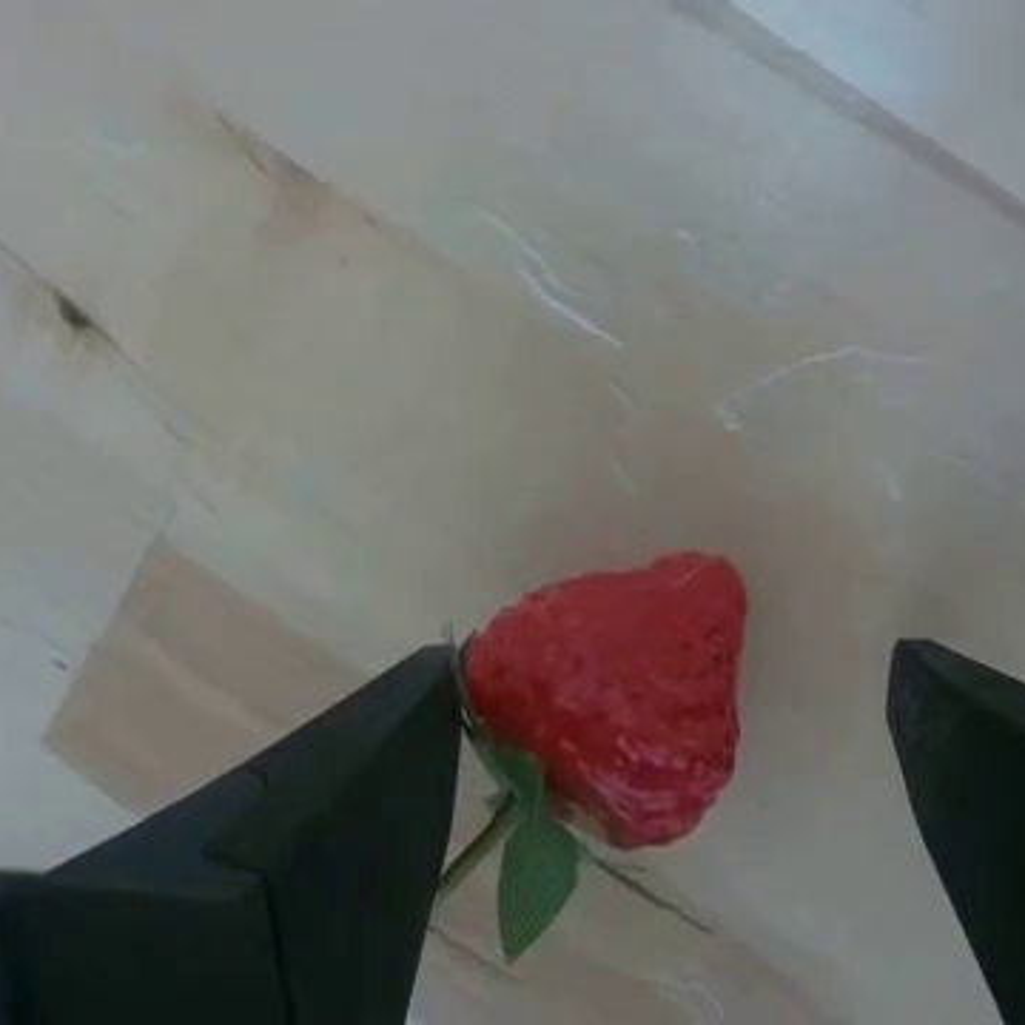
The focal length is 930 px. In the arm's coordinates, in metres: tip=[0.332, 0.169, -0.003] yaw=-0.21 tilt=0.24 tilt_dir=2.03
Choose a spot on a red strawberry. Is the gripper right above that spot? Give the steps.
Red strawberry: pixel (602, 664)
Spot straight below the gripper: (678, 674)
Gap right in the picture ≈ -0.007 m
Gap up in the picture ≈ 0.005 m
Picture right, in the arm's axes = (cos(yaw), sin(yaw)) = (cos(-0.21), sin(-0.21)) = (0.978, -0.208)
Picture up, in the arm's axes = (-sin(yaw), cos(yaw)) = (0.208, 0.978)
Move = gap right × picture right + gap up × picture up = -0.007 × (0.978, -0.208) + 0.005 × (0.208, 0.978) = (-0.006, 0.006) m
Target = tip + move = (0.332, 0.169) + (-0.006, 0.006) = (0.326, 0.175) m
Length of the move = √((-0.006)² + 0.006²) = 0.008 m
Lined up (within 0.02 m)? 0.008 < 0.02, so yes
